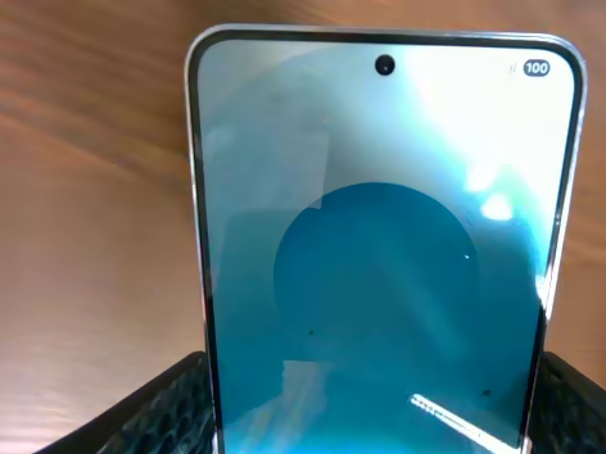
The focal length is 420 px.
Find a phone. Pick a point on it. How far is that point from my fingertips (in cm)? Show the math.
Where the fingertips would meet: pixel (362, 379), depth ≈ 9.5 cm
Phone: pixel (384, 139), depth ≈ 7.5 cm
Ahead = object depth − fingertip depth = 7.5 − 9.5 = -2.0 cm
Right of the fingertips ≈ 0.4 cm
Down from the fingertips ≈ -5.0 cm
Straight-line distance = √(ahead² + right² + down²) = √((-2.0)² + 0.4² + (-5.0)²) = 5.4 cm
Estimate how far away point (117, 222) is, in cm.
21.5
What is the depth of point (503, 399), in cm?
8.9
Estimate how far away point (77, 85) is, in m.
0.208
